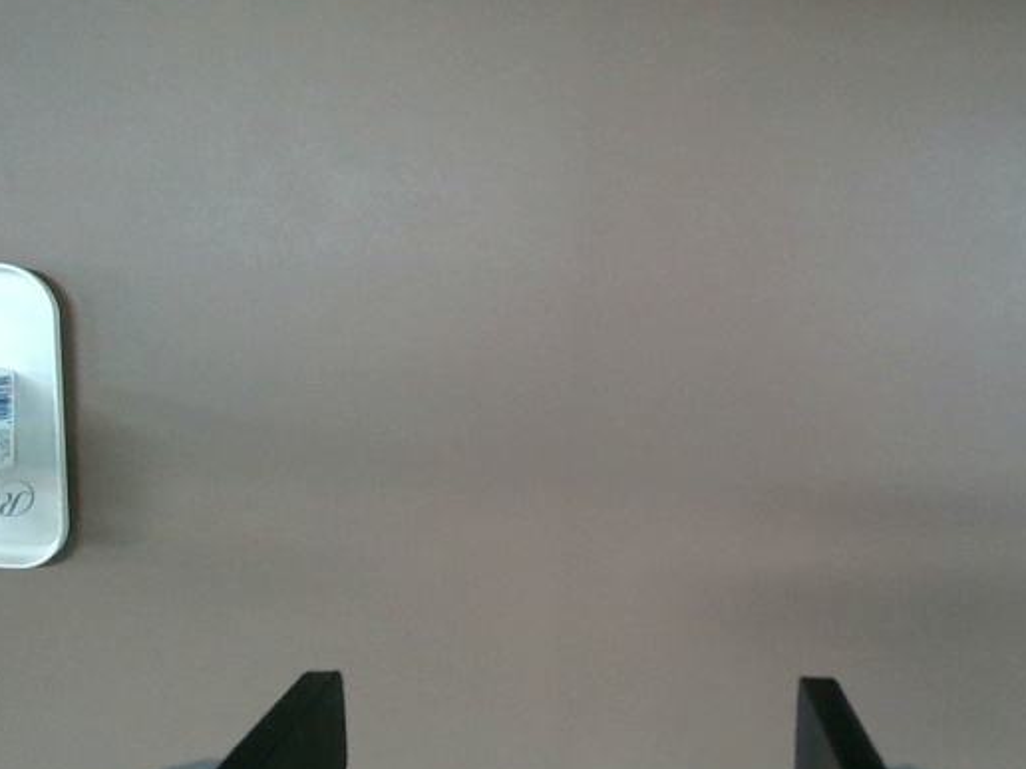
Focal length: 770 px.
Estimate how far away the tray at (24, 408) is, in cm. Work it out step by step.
True size ≈ 21.6 cm
Opposite edges: (28, 273), (28, 567)
Apparent size = 567 - 273 = 294 px
Distance from the camera = focal length × true size / apparent size = 770 × 21.6 / 294 = 56.6 cm
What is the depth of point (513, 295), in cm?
54.8
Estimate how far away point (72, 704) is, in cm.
59.2
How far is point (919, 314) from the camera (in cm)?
55.2
